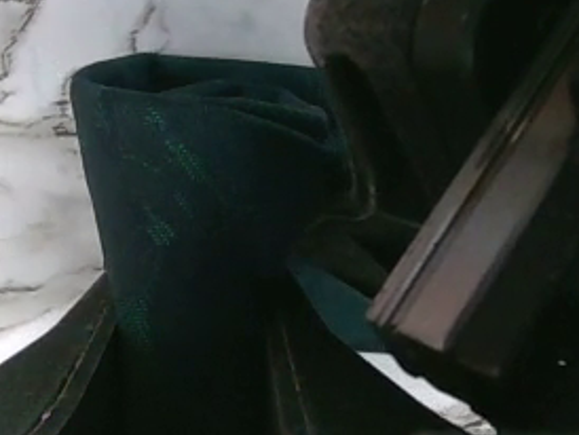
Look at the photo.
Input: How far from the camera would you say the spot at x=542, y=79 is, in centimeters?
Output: 6.2
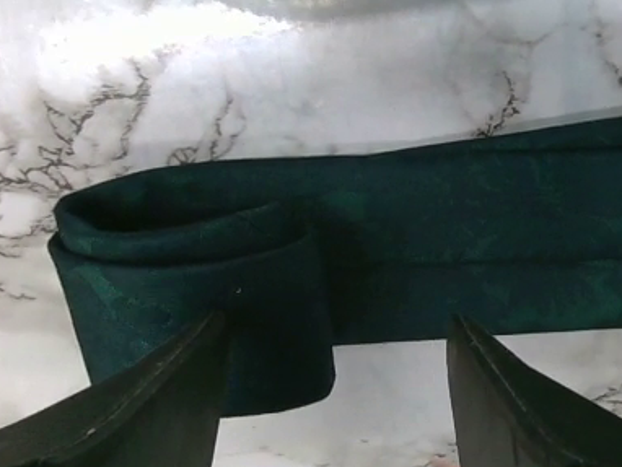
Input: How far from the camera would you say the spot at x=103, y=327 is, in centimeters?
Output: 16.1
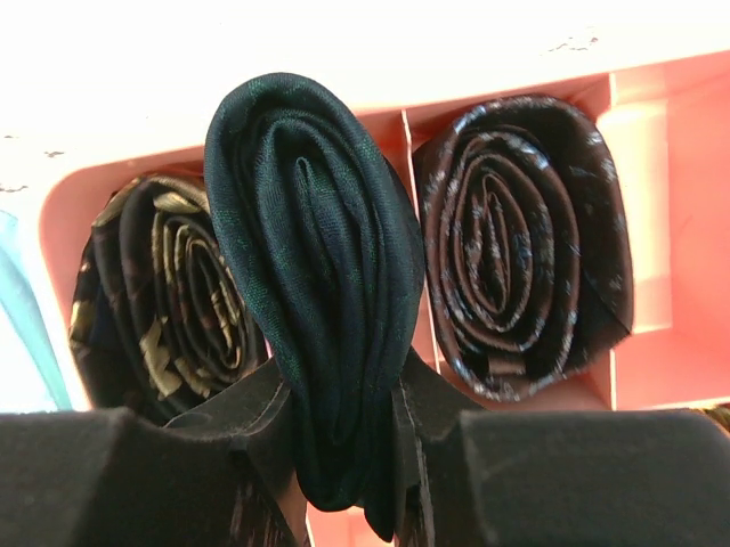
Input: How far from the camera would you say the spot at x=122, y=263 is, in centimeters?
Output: 15.2
